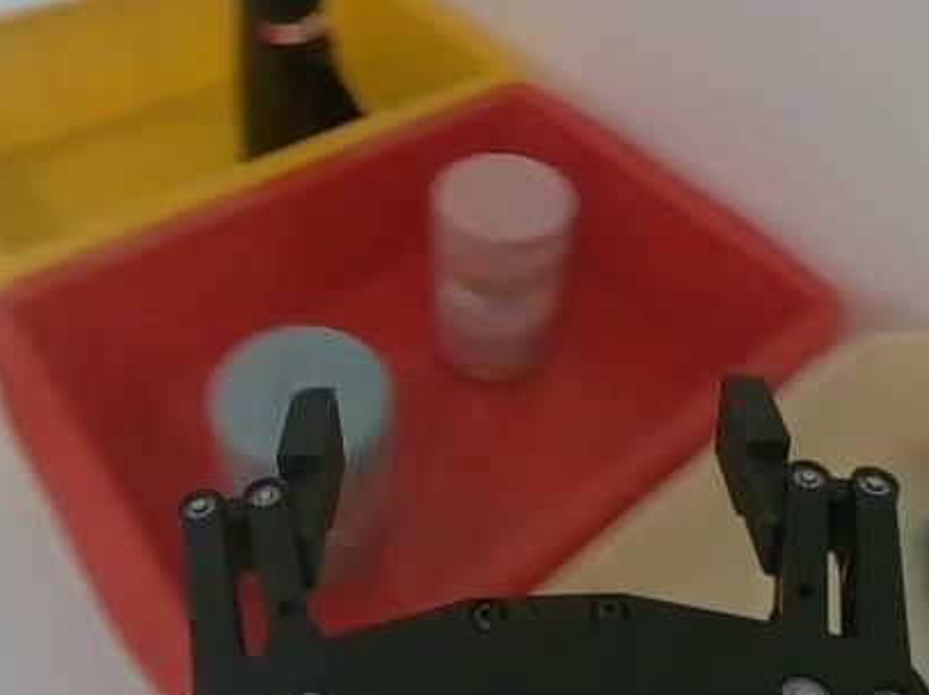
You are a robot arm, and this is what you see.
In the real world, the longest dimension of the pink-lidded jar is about 87 mm.
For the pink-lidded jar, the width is 45 mm.
